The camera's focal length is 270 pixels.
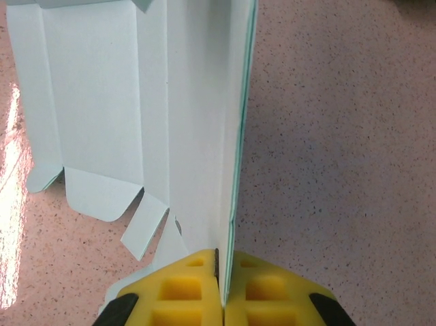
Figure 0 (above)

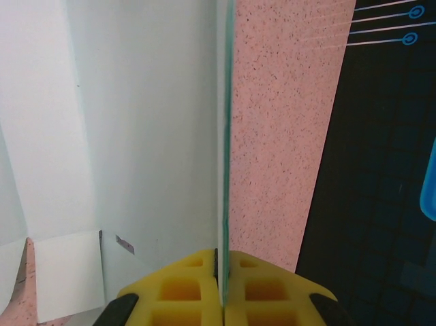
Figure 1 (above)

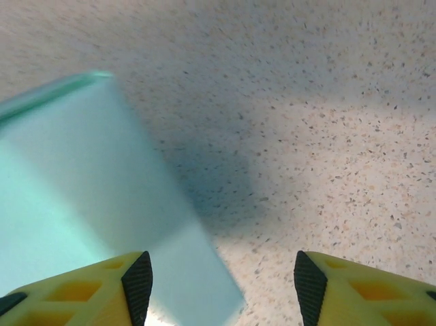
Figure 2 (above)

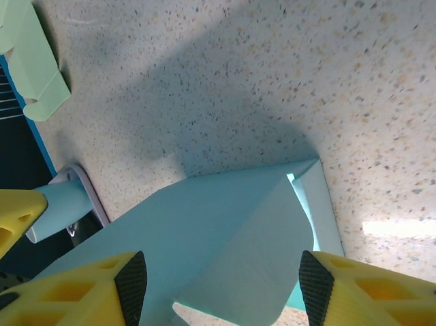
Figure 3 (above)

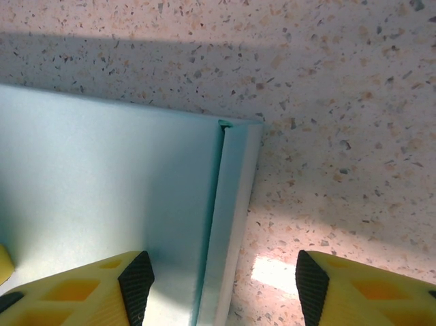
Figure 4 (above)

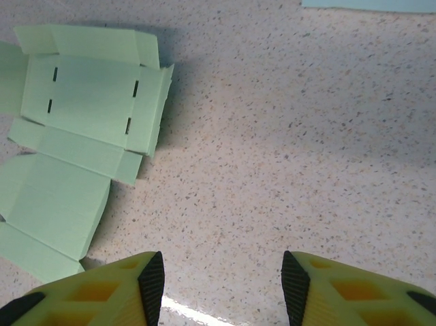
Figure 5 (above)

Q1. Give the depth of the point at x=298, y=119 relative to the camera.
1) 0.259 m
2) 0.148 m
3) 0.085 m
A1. 1)

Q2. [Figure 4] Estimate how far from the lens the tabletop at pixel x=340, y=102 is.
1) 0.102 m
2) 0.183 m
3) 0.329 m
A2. 1)

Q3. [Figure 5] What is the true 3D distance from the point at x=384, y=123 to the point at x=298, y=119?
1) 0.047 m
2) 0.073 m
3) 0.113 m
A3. 2)

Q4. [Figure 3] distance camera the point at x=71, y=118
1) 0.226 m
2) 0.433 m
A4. 2)

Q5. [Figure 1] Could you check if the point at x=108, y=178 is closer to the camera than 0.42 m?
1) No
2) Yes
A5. 2)

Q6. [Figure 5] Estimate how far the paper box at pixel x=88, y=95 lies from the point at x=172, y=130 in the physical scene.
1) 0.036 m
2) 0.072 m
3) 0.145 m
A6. 3)

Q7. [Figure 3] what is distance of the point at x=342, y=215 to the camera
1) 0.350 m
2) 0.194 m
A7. 2)

